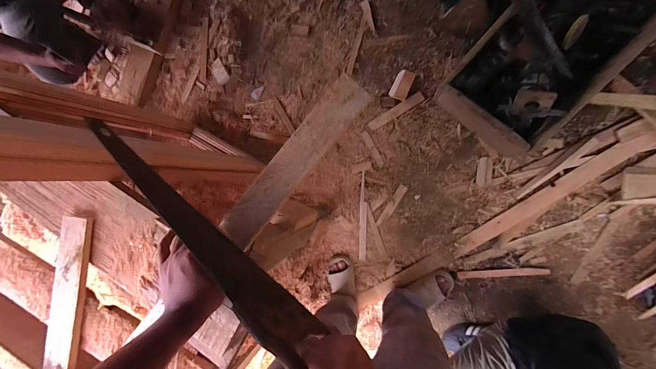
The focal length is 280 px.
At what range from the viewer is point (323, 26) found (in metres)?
1.145

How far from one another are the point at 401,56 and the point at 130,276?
1088mm

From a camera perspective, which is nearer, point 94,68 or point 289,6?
point 289,6

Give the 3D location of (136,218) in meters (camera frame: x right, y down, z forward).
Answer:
(-0.346, 0.061, 0.514)

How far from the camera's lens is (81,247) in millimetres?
524

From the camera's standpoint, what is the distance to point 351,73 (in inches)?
44.57

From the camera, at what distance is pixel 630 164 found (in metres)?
0.971

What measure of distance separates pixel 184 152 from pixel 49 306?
25.23 inches

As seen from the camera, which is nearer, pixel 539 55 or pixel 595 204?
pixel 539 55

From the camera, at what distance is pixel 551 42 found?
0.816 m

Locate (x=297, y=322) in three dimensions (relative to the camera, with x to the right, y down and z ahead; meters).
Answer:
(-0.041, 0.183, 0.378)

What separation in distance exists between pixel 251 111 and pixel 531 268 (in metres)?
1.228

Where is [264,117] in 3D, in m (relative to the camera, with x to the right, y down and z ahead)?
(-0.268, -0.286, 1.211)

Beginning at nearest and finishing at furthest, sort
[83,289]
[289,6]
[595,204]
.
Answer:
[83,289]
[595,204]
[289,6]

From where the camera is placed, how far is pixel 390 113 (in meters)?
1.108

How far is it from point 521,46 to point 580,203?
58.7 centimetres

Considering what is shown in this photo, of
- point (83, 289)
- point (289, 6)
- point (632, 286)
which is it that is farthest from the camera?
point (289, 6)

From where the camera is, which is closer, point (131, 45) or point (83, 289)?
point (83, 289)

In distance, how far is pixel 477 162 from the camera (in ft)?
3.446

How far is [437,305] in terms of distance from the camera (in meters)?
1.140

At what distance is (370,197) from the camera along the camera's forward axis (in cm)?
112.8

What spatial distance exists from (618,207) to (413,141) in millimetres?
710

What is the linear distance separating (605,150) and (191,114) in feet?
5.201
